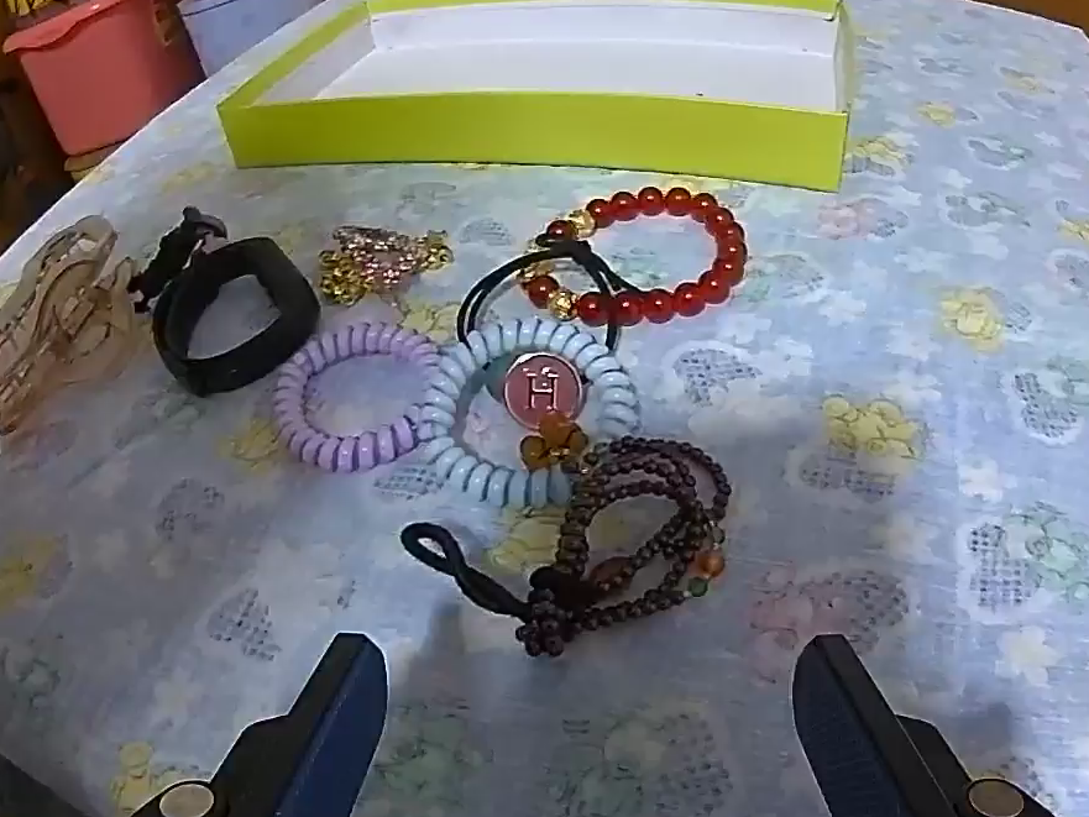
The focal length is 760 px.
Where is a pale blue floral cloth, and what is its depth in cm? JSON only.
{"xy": [991, 393], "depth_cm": 19.2}
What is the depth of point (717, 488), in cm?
17.9
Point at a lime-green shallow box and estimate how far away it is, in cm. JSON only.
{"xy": [716, 80], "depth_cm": 32.5}
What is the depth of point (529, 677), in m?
0.153
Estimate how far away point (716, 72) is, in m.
0.333
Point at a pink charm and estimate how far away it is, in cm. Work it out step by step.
Pixel: (538, 388)
Opposite edges: (502, 399), (581, 377)
Size in pixels = √((581 - 502)² + (399 - 377)²) = 82 px
True size ≈ 2.1 cm
Depth = focal length × true size / size in pixels = 760 × 2.1 / 82 = 19.5 cm
